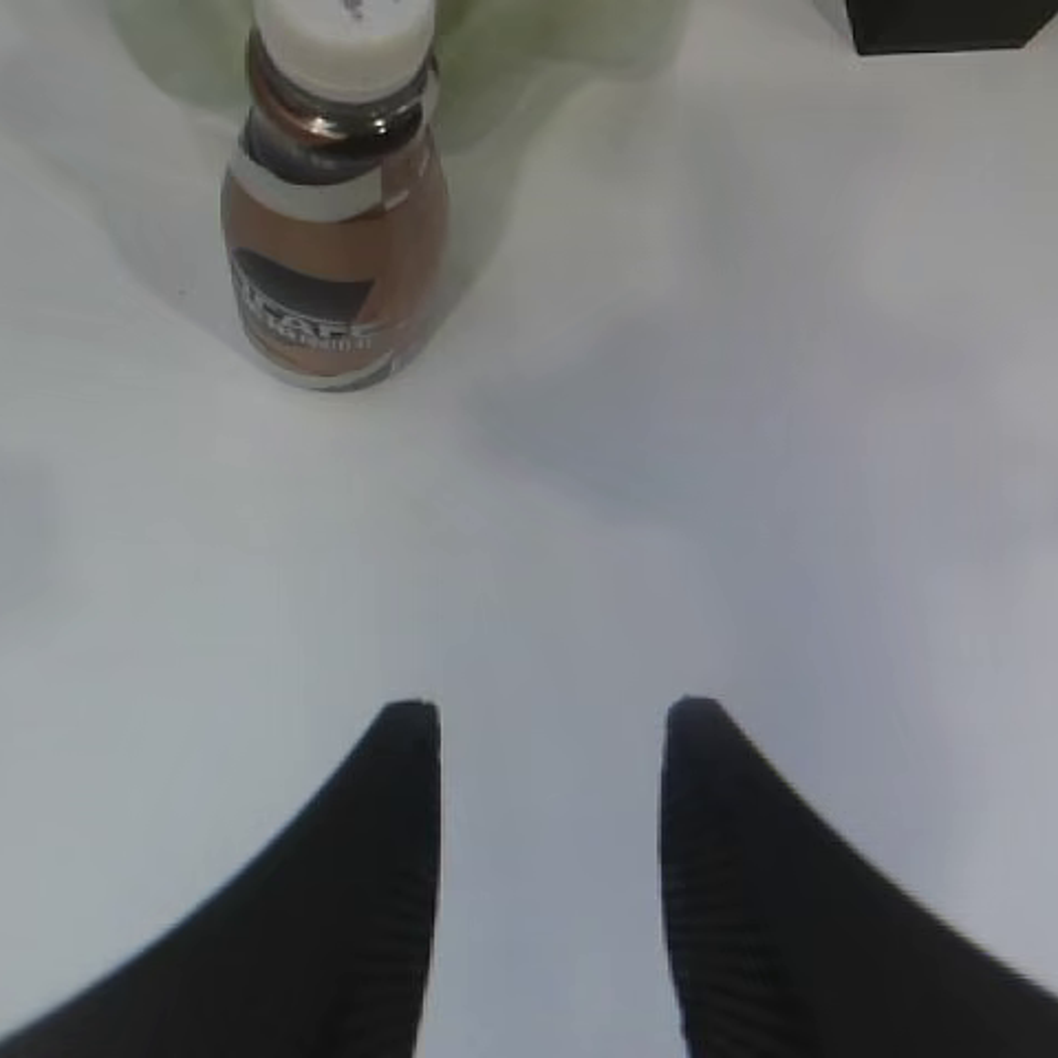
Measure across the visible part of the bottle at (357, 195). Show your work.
True span ~ 5.3 cm
Edges: (223, 195), (446, 195)
Apparent span = 446 - 223 = 223 px
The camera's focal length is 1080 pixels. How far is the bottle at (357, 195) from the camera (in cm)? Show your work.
Depth = focal length * true span / apparent span = 1080 * 5.3 / 223 = 25.7 cm
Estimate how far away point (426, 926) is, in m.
0.109
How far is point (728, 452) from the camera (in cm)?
36.5
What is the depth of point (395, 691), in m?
0.329
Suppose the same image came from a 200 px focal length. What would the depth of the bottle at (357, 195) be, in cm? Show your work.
Depth = focal length * true span / apparent span = 200 * 5.3 / 223 = 4.8 cm
